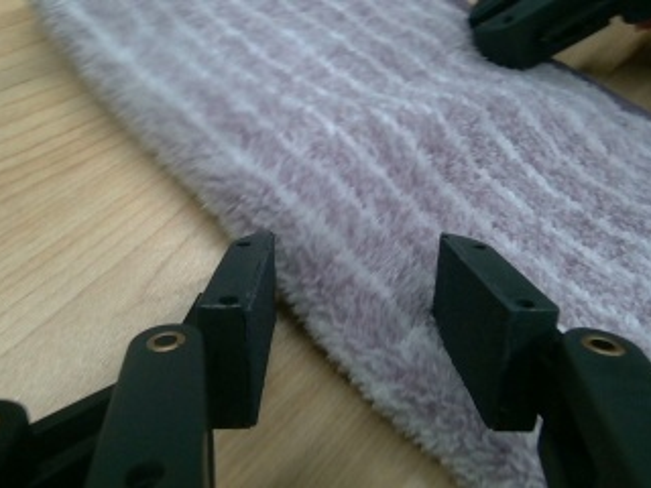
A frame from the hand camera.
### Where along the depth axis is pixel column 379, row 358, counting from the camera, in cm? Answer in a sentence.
The z-distance from the camera to pixel column 379, row 358 is 8.8 centimetres.

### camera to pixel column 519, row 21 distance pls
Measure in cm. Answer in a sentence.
From the viewpoint of this photo, pixel column 519, row 21 is 14.6 centimetres away.

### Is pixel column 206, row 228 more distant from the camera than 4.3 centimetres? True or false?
True.

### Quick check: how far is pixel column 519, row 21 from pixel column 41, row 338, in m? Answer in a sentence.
The 3D distance between pixel column 519, row 21 and pixel column 41, row 338 comes to 0.165 metres.

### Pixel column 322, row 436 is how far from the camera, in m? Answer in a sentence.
Looking through the camera, pixel column 322, row 436 is about 0.093 metres away.

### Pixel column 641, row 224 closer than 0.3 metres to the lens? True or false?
True.

